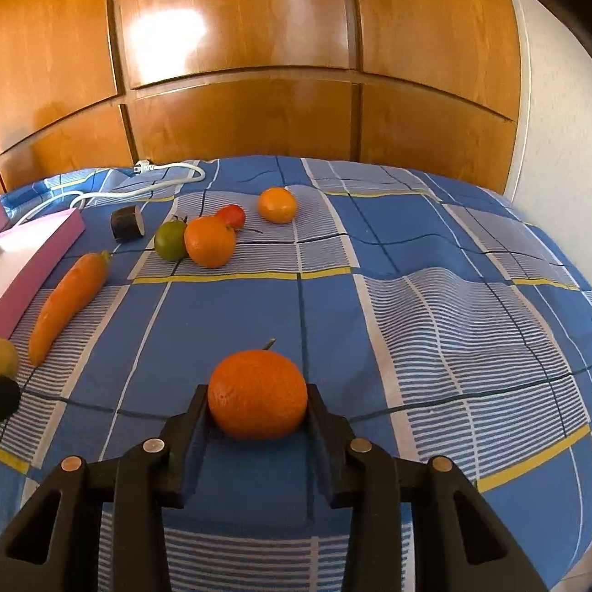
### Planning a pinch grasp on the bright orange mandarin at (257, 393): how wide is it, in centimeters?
3.7

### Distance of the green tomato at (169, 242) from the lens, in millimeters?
206

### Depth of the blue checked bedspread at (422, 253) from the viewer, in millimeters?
197

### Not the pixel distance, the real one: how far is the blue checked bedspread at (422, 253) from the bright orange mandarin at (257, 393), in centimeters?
18.8

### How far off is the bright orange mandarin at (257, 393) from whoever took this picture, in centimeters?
9.4

